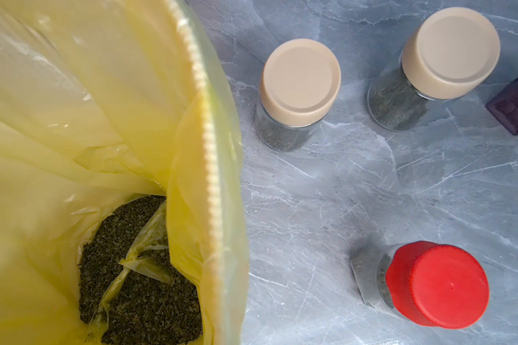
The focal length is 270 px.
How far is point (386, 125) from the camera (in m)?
0.37
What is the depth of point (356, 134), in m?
0.39
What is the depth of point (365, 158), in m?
0.38
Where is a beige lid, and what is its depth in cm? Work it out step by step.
Pixel: (450, 56)
Endpoints: (421, 25), (481, 81)
Size in pixels = √((481 - 421)² + (81 - 25)²) = 82 px
Real size ≈ 7.9 cm
Depth = focal length × real size / size in pixels = 270 × 7.9 / 82 = 26.0 cm
